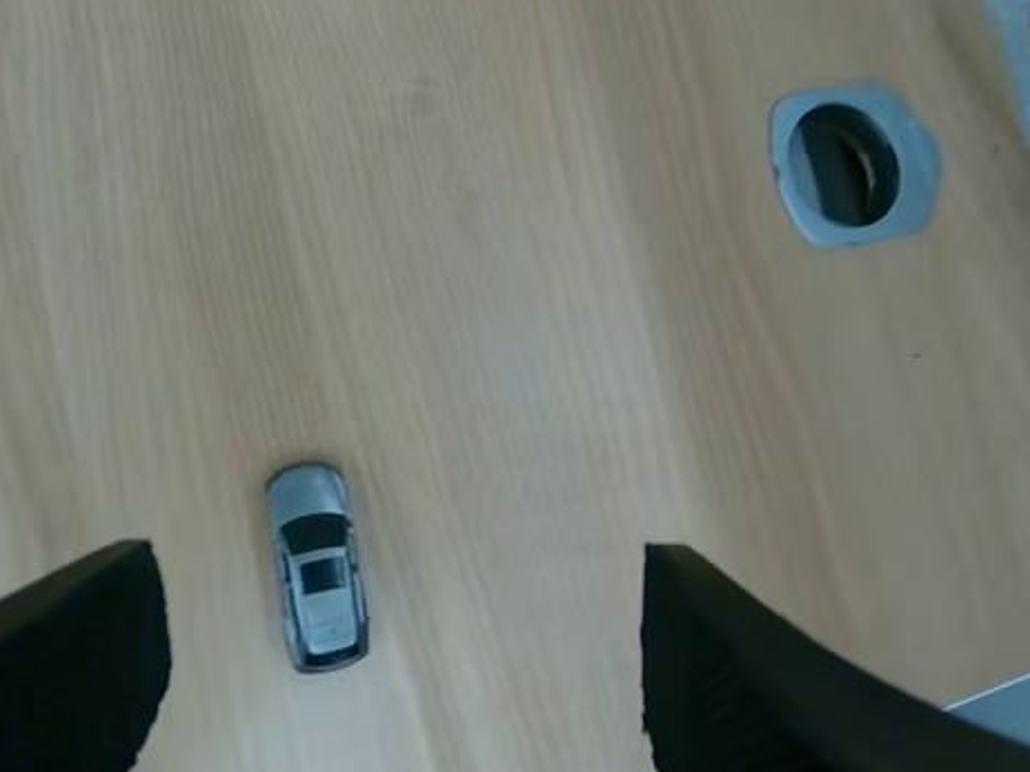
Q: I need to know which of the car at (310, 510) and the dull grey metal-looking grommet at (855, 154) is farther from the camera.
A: the dull grey metal-looking grommet
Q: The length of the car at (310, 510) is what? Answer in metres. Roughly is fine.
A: 0.07 m
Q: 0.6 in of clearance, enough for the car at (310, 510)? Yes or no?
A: no
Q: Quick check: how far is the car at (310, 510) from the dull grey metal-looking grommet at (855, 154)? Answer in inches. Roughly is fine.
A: 11 in
